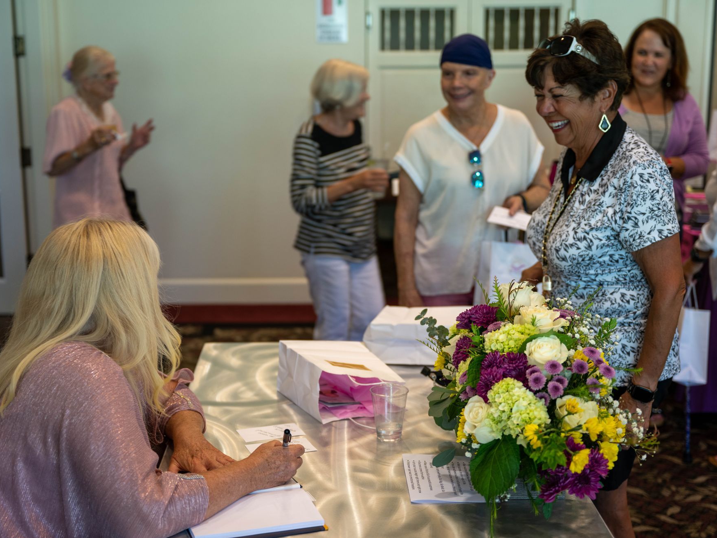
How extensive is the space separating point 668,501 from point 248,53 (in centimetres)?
385

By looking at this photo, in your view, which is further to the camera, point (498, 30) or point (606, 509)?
point (498, 30)

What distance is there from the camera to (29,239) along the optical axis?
5144mm

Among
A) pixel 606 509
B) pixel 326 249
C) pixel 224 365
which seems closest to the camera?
pixel 606 509

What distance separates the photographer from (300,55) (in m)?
5.08

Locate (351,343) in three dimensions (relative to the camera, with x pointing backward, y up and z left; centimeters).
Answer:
(-201, -20, 2)

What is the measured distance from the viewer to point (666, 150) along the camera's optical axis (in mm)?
3374

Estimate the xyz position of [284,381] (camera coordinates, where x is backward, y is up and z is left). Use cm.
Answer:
(-184, -28, 19)

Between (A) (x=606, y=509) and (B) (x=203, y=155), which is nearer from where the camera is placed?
(A) (x=606, y=509)

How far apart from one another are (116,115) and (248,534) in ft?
11.5

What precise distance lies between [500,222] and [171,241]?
11.0 feet

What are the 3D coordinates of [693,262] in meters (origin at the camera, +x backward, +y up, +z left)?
(-3.02, 0.03, -1.38)

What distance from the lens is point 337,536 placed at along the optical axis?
3.97 ft

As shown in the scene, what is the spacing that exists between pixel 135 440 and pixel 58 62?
4.47 m

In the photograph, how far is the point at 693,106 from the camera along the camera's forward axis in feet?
11.1

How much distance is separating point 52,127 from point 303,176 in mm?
1651

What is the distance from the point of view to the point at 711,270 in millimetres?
3091

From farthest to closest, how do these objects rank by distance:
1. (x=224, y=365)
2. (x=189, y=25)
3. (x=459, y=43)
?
1. (x=189, y=25)
2. (x=459, y=43)
3. (x=224, y=365)

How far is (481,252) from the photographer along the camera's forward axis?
2.68m

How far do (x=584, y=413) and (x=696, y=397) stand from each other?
256 cm

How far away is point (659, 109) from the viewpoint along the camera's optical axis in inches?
131

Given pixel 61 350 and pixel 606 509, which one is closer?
pixel 61 350

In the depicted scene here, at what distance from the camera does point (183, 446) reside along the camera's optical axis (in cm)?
147
